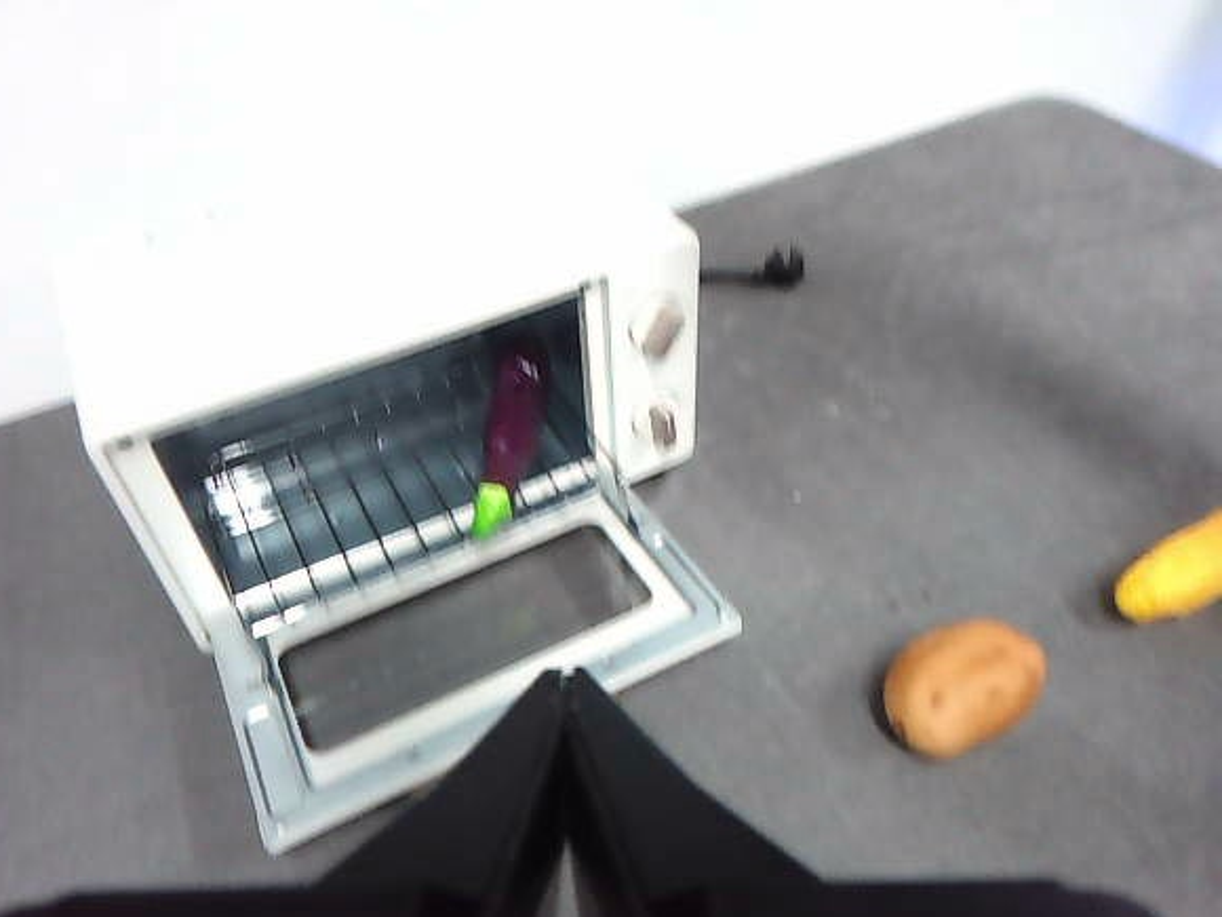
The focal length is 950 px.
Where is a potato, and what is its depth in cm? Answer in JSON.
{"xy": [966, 679], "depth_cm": 51.6}
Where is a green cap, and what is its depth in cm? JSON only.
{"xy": [494, 496], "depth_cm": 57.4}
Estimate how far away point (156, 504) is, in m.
0.518
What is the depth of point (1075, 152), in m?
1.009
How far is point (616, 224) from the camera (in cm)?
57.9
